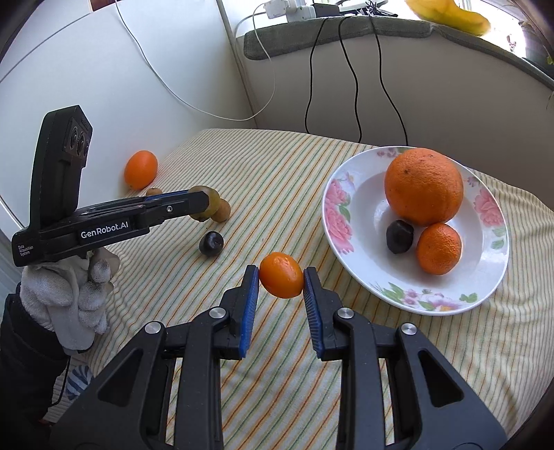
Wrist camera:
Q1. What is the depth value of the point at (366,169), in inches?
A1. 7.6 in

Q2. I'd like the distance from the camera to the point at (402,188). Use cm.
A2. 13.8 cm

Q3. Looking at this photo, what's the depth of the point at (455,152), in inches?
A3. 11.9 in

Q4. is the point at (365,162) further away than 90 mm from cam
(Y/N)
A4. Y

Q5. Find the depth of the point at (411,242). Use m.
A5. 0.139 m

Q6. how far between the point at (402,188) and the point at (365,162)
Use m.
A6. 0.067 m

